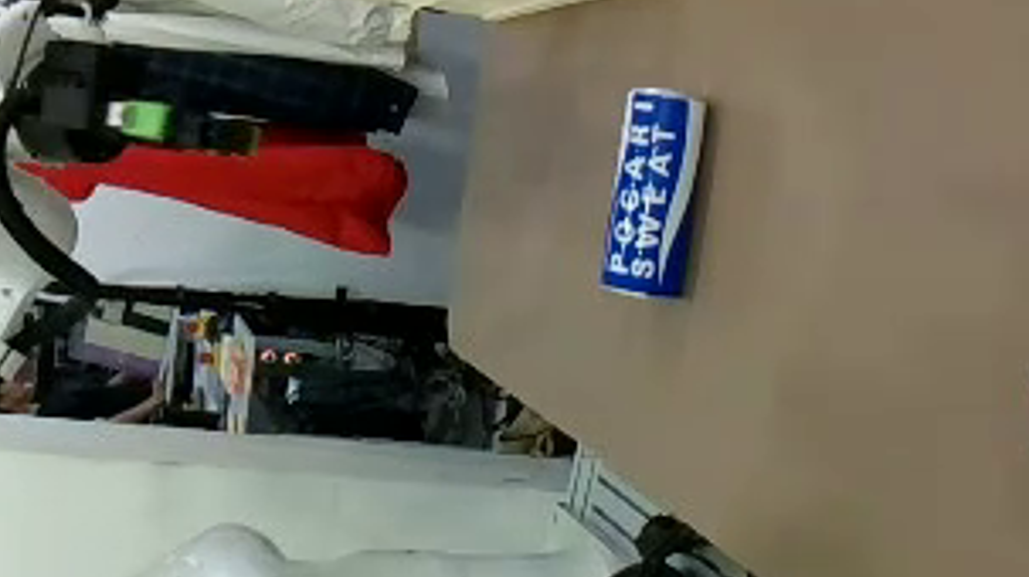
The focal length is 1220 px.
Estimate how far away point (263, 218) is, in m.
2.27
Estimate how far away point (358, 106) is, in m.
2.16
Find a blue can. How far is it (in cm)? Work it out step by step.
Location: (660, 144)
Endpoints: (641, 292), (665, 93)
Size in the image = sqrt((665 - 641)**2 + (292 - 93)**2) = 200 px
Actual size ~ 12.8 cm
Distance from the camera = focal length * actual size / size in the image = 1220 * 12.8 / 200 = 78.1 cm
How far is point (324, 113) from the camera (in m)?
2.16
